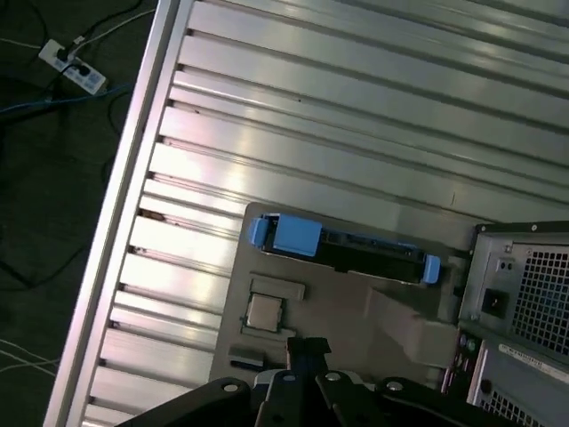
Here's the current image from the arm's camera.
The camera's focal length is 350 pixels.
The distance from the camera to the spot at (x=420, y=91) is 38.5 cm.
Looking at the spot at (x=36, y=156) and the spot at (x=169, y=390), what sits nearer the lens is the spot at (x=169, y=390).
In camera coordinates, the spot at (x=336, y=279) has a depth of 36.4 cm.
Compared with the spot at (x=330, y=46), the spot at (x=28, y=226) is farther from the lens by 79.8 cm.
